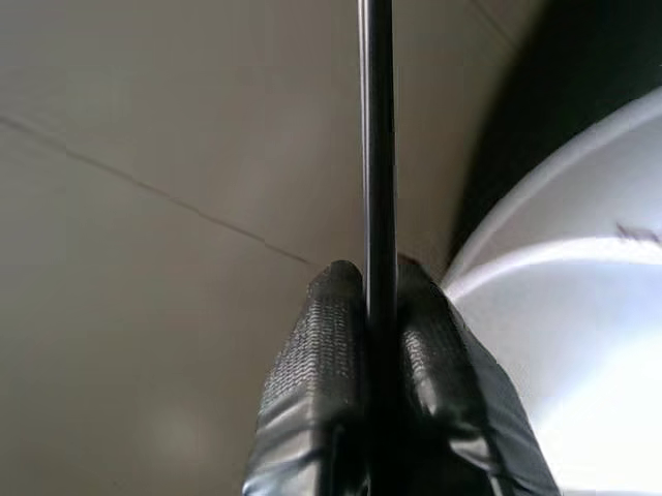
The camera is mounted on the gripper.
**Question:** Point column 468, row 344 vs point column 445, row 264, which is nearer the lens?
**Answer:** Point column 468, row 344

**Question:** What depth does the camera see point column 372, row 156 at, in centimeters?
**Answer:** 7.3 centimetres

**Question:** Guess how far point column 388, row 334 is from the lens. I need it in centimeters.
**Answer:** 6.7 centimetres

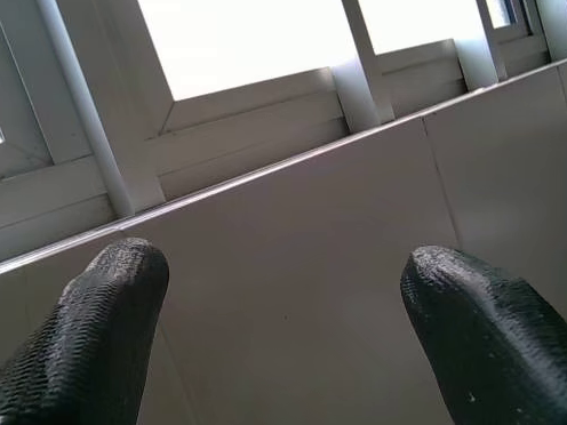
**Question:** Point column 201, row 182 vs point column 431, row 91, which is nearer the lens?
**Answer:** Point column 201, row 182

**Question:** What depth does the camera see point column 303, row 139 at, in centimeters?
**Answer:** 33.4 centimetres

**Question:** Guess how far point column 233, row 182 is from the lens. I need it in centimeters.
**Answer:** 24.1 centimetres

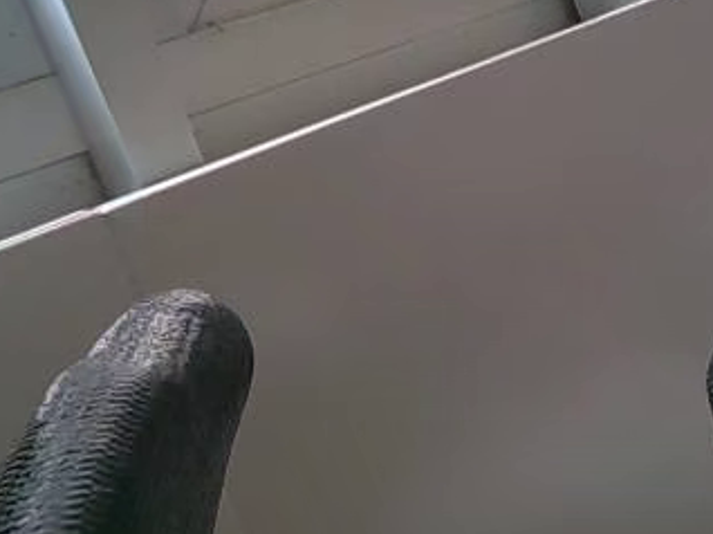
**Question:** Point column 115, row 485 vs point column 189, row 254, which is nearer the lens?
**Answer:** Point column 115, row 485

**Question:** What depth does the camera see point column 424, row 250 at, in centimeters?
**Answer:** 21.3 centimetres

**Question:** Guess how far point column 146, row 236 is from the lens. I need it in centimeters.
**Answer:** 18.2 centimetres

